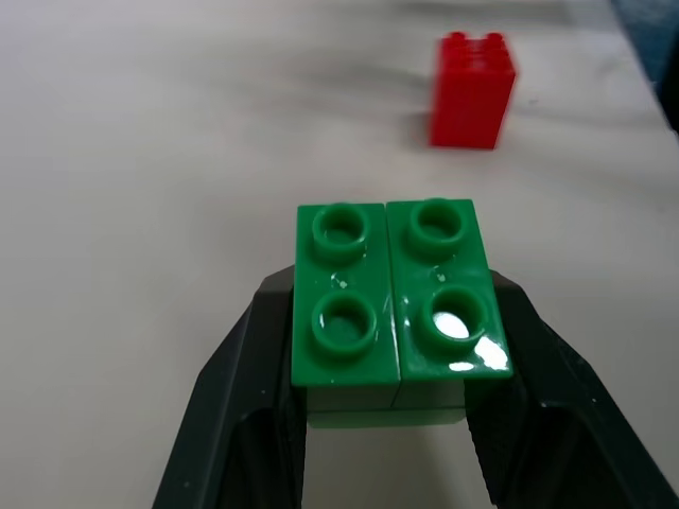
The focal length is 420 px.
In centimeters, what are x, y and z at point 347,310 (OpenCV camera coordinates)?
(0.1, 0.9, 6.8)

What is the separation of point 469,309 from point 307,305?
26mm

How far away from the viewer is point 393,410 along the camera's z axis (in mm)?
76

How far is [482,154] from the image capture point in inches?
7.54

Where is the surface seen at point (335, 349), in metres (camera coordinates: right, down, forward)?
(-0.001, 0.014, 0.062)

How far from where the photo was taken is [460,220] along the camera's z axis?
0.073 meters

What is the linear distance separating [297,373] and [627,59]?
302 millimetres

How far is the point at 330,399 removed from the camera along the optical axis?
0.069 metres

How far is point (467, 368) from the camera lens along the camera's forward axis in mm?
63

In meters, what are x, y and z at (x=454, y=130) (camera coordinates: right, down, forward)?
(0.052, -0.057, 0.188)

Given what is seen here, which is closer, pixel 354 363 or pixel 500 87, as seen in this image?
pixel 354 363

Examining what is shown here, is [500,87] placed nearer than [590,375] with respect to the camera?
No

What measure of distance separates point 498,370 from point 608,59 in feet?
0.910

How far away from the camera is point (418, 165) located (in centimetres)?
18.6

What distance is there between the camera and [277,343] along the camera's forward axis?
69mm

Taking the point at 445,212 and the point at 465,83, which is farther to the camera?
the point at 465,83

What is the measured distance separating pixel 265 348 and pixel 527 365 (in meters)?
0.041

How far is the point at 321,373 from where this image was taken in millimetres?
64

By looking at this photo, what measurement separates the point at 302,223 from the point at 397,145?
131 millimetres

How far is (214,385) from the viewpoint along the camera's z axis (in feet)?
0.208
